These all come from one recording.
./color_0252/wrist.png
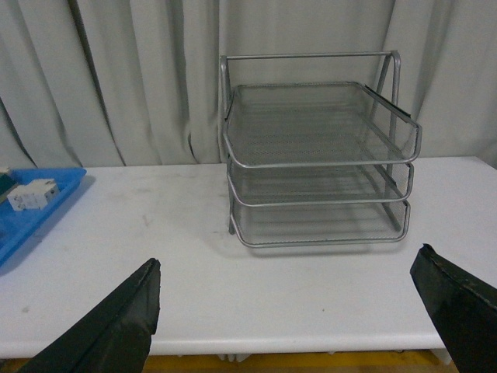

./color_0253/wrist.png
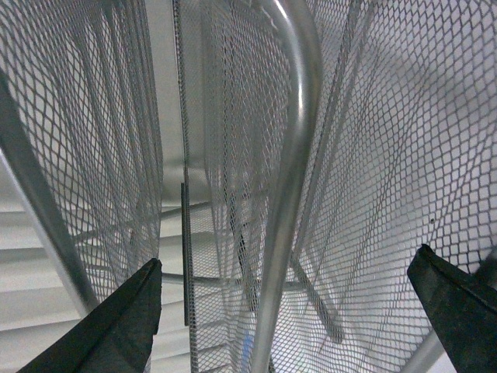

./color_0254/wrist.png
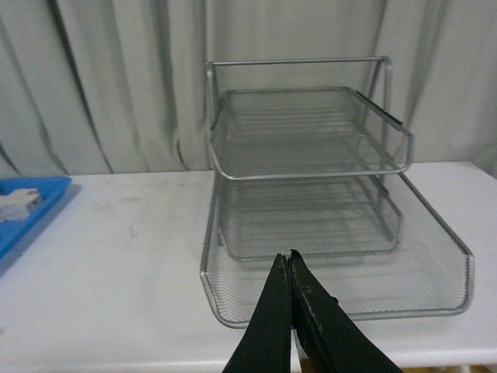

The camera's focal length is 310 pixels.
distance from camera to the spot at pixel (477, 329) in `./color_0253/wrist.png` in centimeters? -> Around 7.5 centimetres
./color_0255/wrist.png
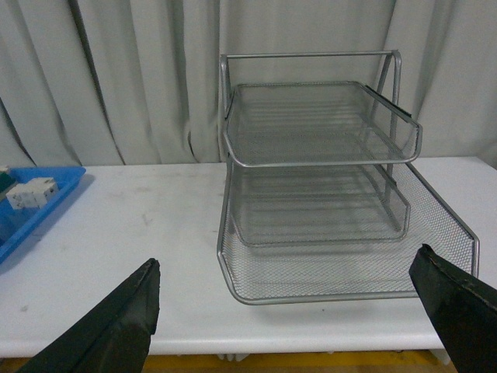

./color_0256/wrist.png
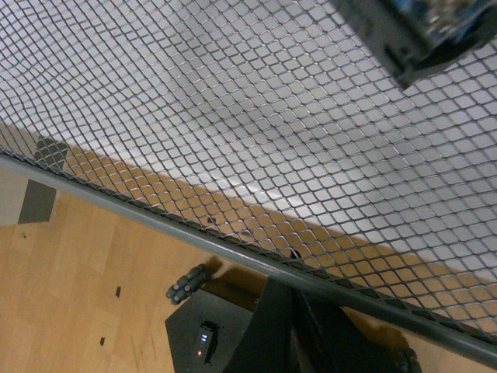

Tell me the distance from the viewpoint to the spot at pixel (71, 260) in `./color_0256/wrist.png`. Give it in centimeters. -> Around 113.3 centimetres
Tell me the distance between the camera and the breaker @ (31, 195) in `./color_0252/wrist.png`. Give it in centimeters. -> Around 58.4 centimetres
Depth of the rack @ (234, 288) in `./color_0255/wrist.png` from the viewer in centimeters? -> Around 27.8 centimetres
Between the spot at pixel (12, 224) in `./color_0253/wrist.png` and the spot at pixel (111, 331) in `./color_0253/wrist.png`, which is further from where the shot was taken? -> The spot at pixel (12, 224) in `./color_0253/wrist.png`
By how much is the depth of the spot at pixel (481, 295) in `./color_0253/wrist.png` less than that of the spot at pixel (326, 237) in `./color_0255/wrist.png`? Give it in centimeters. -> 43.0 centimetres
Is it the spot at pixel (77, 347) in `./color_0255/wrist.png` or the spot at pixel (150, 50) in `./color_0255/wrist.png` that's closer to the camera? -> The spot at pixel (77, 347) in `./color_0255/wrist.png`
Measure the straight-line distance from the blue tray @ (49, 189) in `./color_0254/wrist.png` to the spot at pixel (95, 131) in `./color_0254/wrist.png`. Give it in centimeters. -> Around 15.8 centimetres
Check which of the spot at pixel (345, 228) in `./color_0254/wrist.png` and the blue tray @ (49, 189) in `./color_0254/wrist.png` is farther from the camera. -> The blue tray @ (49, 189) in `./color_0254/wrist.png`
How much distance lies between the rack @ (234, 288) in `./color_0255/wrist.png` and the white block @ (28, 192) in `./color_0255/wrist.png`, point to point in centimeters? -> Around 51.5 centimetres
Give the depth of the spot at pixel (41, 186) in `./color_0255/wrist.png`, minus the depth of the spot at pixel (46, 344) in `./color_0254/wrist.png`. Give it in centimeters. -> 24.3 centimetres
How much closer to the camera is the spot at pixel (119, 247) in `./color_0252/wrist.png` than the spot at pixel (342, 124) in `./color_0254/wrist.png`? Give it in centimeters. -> 16.1 centimetres
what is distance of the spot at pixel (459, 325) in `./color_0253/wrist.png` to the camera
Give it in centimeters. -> Around 8.1 centimetres
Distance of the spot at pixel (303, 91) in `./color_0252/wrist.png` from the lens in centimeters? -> Around 64.7 centimetres
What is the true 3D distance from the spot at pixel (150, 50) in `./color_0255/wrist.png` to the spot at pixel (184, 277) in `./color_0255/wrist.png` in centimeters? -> Around 43.2 centimetres
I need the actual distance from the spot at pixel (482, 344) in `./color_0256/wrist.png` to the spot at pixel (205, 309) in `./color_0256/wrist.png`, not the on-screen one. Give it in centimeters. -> Around 79.2 centimetres
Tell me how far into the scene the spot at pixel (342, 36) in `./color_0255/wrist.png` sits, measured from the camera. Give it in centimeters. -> Around 59.0 centimetres
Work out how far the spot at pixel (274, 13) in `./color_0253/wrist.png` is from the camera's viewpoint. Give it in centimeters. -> Around 6.4 centimetres
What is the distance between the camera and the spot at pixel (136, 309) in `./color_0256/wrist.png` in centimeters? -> Around 105.1 centimetres
